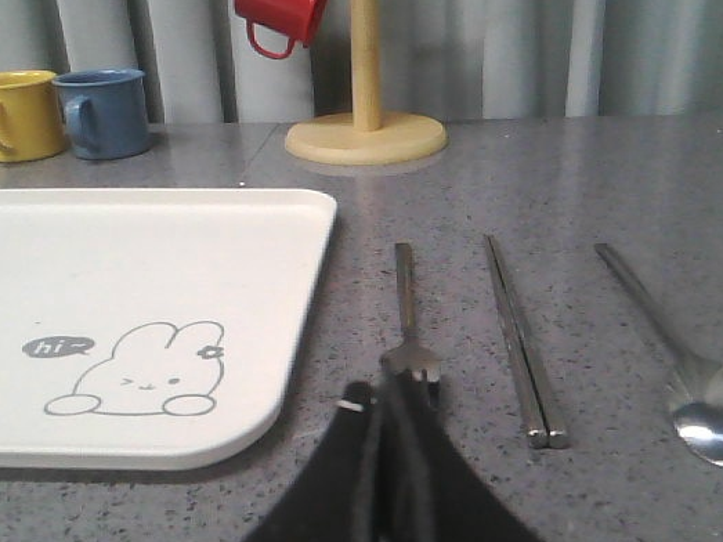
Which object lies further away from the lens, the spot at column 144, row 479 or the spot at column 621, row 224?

The spot at column 621, row 224

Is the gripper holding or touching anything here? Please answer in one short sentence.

The gripper doesn't appear to be holding anything, though its blurry tips are close to a piece of cutlery.

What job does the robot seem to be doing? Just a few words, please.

Probably picking up cutlery

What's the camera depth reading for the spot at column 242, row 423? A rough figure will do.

About 10 in

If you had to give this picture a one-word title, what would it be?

Tableware

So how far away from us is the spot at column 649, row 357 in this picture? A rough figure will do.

About 12 in

